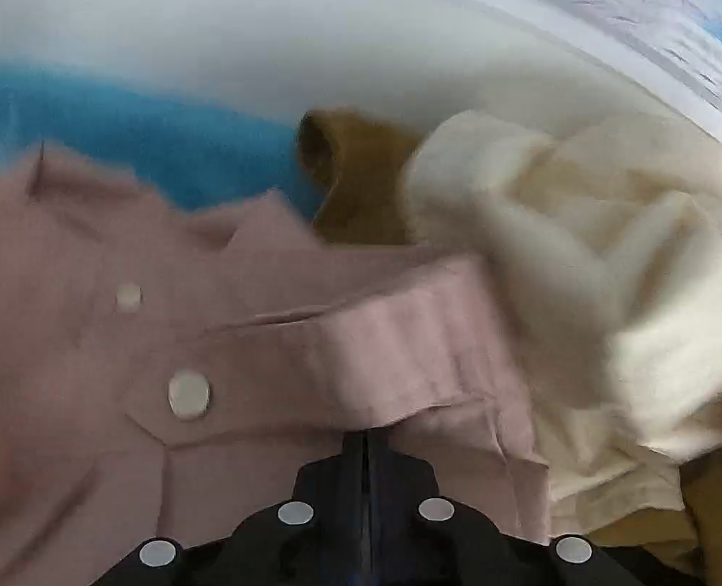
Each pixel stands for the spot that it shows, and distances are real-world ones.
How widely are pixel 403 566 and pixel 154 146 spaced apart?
0.279m

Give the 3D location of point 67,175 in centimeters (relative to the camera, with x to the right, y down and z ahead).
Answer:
(-13.4, -5.6, 16.6)

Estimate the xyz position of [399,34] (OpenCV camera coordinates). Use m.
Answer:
(0.020, -0.130, 0.195)

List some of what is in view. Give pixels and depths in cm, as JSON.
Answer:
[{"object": "mustard-brown garment", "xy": [359, 173], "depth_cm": 21.0}]

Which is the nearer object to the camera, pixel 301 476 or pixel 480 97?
pixel 301 476

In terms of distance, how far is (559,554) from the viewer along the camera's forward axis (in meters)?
0.061

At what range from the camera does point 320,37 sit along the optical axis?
206 millimetres

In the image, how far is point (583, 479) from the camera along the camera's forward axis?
4.58 inches

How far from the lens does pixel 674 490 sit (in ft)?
0.372

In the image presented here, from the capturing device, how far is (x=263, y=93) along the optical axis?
23.7 cm

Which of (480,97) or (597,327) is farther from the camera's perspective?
(480,97)

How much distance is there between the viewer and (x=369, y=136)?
0.208 m

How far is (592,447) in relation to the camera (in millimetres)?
117

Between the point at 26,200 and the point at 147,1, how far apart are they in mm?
146

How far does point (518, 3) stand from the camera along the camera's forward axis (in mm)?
166

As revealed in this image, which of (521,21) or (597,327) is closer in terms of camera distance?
(597,327)

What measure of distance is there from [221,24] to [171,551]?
0.823ft

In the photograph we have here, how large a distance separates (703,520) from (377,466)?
133 millimetres
